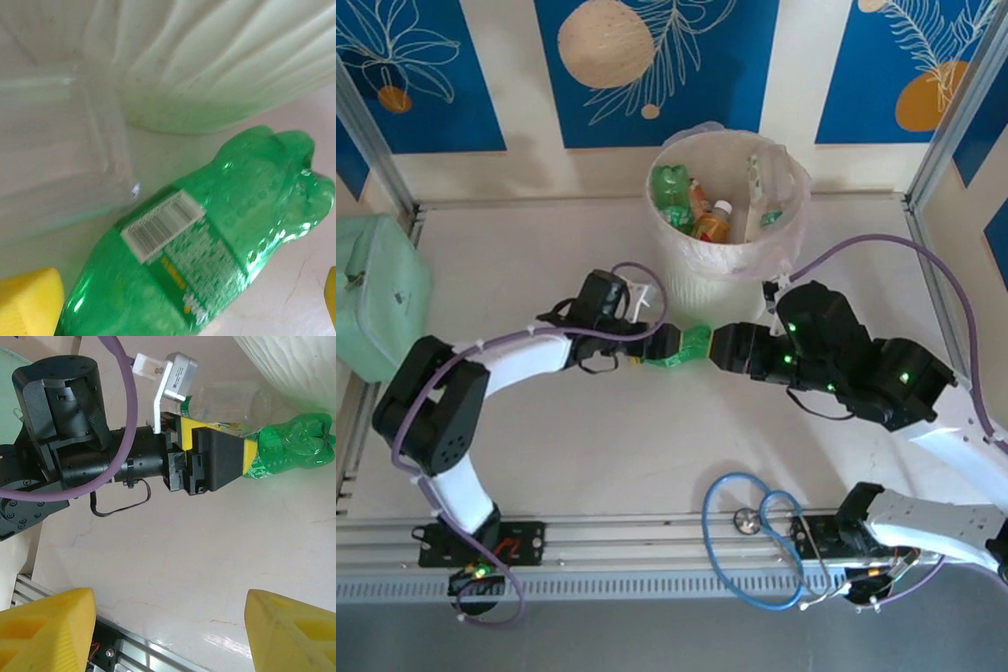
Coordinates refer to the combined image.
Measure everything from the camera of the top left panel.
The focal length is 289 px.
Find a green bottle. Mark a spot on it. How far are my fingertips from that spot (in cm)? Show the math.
Where the fingertips would meet: at (193, 282), depth ≈ 9.4 cm
Green bottle: at (232, 234), depth ≈ 11.3 cm
Ahead = object depth − fingertip depth = 11.3 − 9.4 = 1.9 cm
Right of the fingertips ≈ 1.6 cm
Down from the fingertips ≈ -1.2 cm
Straight-line distance = √(ahead² + right² + down²) = √(1.9² + 1.6² + (-1.2)²) = 2.8 cm
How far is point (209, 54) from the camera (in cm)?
9.3
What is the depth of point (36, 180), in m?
0.090
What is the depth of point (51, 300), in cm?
8.8
